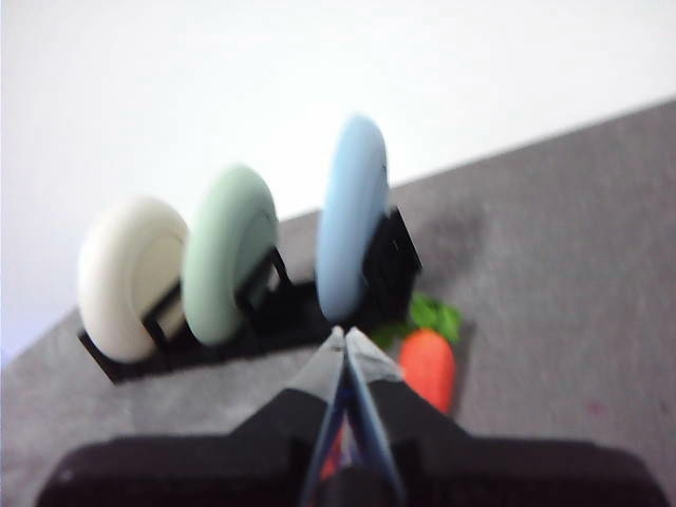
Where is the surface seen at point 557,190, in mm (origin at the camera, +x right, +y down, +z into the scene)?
(250, -73, 568)

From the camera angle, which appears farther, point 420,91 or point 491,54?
point 420,91

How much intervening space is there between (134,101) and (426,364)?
0.772 m

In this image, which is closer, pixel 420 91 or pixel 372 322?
pixel 372 322

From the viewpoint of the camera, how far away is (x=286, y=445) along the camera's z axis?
57 millimetres

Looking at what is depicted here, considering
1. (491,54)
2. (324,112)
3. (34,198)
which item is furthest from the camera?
(34,198)

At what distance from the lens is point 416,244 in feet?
1.971

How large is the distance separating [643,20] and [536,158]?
0.716 feet

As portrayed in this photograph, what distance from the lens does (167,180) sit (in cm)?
94.1

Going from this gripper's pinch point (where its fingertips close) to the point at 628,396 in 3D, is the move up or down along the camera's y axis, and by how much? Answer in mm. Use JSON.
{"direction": "down", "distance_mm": 63}

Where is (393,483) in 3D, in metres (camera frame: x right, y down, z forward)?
(0.007, 0.036, 0.074)

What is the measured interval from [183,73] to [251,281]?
1.602ft

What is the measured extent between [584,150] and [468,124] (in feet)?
0.596

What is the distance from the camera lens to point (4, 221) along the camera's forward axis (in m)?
1.078

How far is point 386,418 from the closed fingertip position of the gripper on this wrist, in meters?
0.049

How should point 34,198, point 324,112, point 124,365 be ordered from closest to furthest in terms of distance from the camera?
point 124,365 < point 324,112 < point 34,198

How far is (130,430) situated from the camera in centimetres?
49.8

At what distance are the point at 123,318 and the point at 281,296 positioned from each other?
0.582 ft

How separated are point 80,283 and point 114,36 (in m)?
0.536

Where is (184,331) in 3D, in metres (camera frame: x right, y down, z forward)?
(-0.206, 0.101, 0.607)

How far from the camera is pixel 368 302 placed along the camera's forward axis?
0.459m

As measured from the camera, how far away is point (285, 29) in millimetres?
748

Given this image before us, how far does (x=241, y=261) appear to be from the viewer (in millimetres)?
499

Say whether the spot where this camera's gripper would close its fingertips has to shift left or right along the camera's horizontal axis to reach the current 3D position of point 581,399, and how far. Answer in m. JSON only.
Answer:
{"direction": "right", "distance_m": 0.151}

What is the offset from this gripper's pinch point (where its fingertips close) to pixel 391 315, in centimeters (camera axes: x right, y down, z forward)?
(4.2, 3.3, 31.1)

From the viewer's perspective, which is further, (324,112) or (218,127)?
(218,127)

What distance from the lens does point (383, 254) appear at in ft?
1.469
